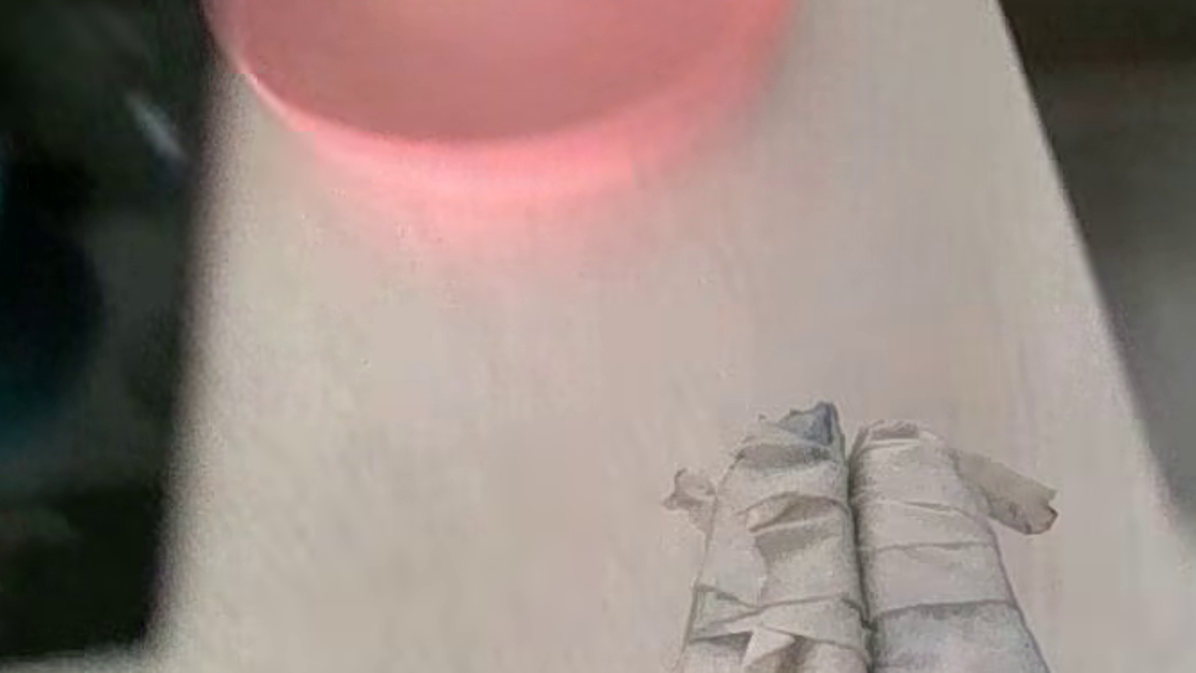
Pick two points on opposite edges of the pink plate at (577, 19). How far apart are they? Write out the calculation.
Actual size: about 18.4 cm
Edges: (214, 19), (783, 19)
Size in the image = 783 - 214 = 569 px
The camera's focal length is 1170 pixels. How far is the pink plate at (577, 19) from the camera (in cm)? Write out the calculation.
Distance from the camera = focal length * actual size / size in the image = 1170 * 18.4 / 569 = 37.8 cm
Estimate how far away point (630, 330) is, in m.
0.360
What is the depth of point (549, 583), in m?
0.320
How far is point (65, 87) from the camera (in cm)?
39.8
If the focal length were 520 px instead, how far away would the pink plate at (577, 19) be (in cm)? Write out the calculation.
Distance from the camera = focal length * actual size / size in the image = 520 * 18.4 / 569 = 16.8 cm
